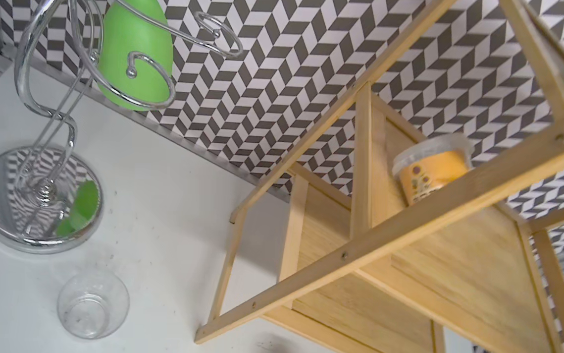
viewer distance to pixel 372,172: 0.310 m
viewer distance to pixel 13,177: 0.405 m
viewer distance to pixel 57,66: 0.530 m
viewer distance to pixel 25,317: 0.351 m
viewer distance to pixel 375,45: 0.504 m
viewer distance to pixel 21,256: 0.380 m
